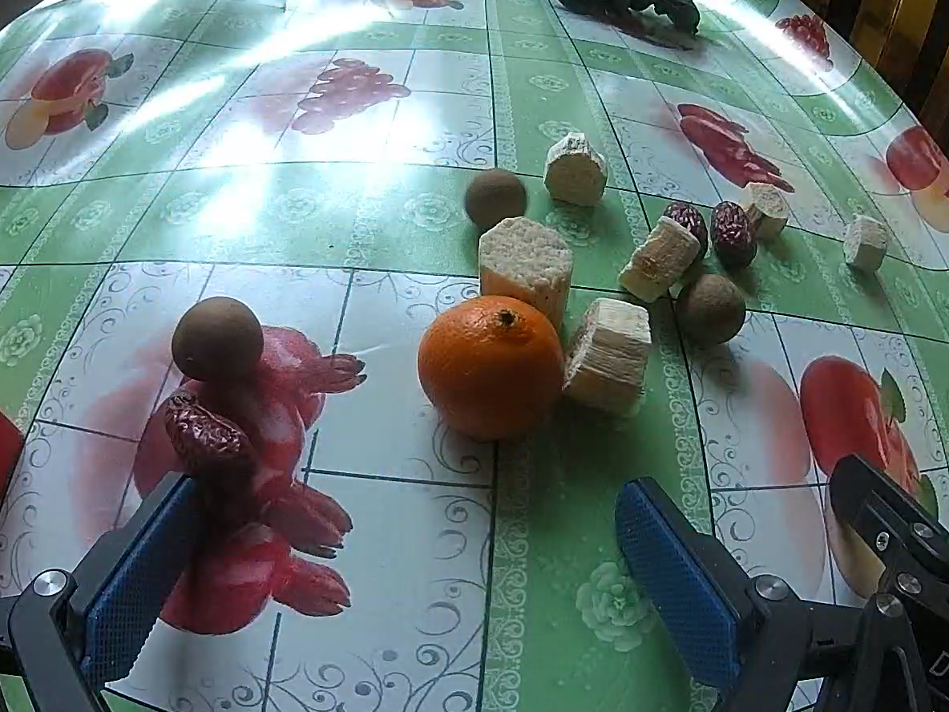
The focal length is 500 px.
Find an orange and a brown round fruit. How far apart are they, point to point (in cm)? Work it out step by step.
Orange: at (490, 358), depth ≈ 10.5 cm
Brown round fruit: at (218, 341), depth ≈ 12.0 cm
Difference in the image plane ≈ 6.6 cm
Depth difference = 12.0 - 10.5 = 1.5 cm
Total distance = sqrt(difference in the image plane^2 + depth difference^2) = sqrt(6.6^2 + 1.5^2) = 6.8 cm
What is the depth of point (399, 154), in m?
0.196
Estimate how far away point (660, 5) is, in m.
0.345
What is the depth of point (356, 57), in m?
0.263
